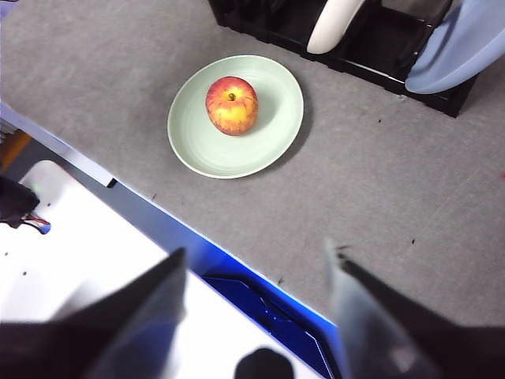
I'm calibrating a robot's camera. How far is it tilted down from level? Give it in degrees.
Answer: Roughly 66°
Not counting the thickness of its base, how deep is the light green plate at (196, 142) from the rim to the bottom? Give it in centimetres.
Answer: Roughly 2.1 centimetres
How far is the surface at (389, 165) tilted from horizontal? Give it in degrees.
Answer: Roughly 0°
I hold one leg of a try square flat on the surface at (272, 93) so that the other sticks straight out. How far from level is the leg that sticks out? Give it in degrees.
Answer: Roughly 73°
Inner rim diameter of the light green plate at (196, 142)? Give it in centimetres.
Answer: Roughly 18.2 centimetres
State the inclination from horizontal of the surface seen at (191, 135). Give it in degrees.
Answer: Roughly 17°
